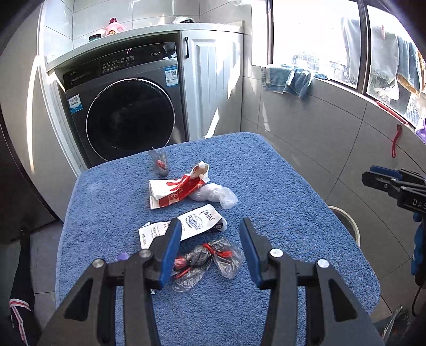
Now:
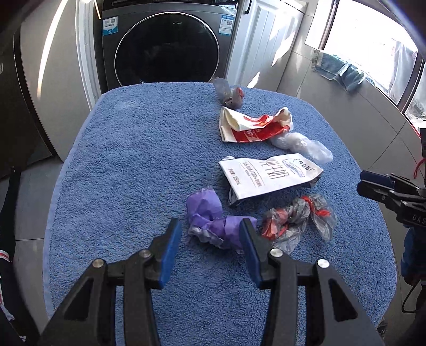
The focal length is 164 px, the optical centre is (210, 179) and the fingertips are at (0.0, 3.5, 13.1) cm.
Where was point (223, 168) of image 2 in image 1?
[139, 233]
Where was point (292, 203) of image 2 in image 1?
[191, 251]
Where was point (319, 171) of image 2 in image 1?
[218, 219]
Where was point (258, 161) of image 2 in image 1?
[163, 224]
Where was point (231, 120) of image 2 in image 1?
[152, 191]
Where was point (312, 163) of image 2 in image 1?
[215, 212]
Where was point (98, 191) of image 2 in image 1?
[81, 253]
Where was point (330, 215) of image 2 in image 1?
[235, 254]
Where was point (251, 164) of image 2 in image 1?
[157, 227]
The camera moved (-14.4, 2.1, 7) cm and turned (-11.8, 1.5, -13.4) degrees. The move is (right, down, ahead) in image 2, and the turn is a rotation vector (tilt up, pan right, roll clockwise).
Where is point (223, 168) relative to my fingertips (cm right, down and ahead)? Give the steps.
Same point in image 1: (139, 233)
Lens distortion: too large to triangulate
Estimated depth ≈ 16.9 cm
Right of the camera = (x − centre x) × depth ÷ focal length = (223 − 210) × 16.9 ÷ 164 = 1.3 cm
Down from the camera = (y − centre y) × depth ÷ focal length = (168 − 179) × 16.9 ÷ 164 = -1.1 cm
Offset = (right, down, depth) − fingertips = (1.3, -1.1, 16.9) − (0.0, 3.5, 13.1) = (1.3, -4.6, 3.8) cm
Between the fingers? no
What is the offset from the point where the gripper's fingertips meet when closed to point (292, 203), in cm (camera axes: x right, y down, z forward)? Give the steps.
Same point in image 1: (191, 251)
Lens distortion: too large to triangulate
Estimated depth ≈ 16.7 cm
Right of the camera ≈ 9.3 cm
Down from the camera ≈ 2.8 cm
Offset = (right, down, depth) − fingertips = (9.3, 2.8, 16.7) − (0.0, 3.5, 13.1) = (9.3, -0.7, 3.6) cm
Between the fingers? no
